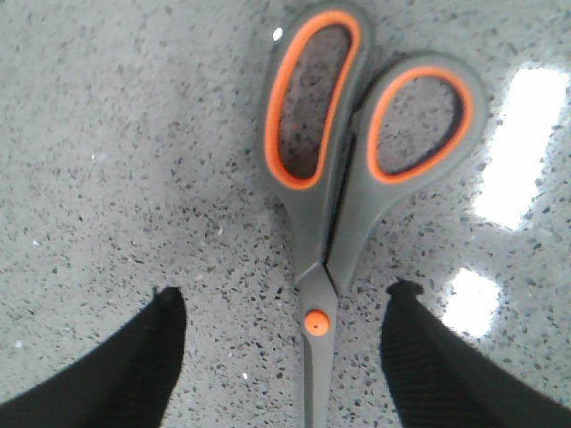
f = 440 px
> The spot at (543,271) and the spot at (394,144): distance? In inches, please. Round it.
3
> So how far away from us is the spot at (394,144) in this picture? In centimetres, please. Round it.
17
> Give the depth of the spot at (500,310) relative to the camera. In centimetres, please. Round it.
16
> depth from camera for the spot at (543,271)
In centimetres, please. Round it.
16
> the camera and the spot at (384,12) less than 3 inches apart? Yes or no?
No
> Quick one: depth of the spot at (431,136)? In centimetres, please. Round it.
16
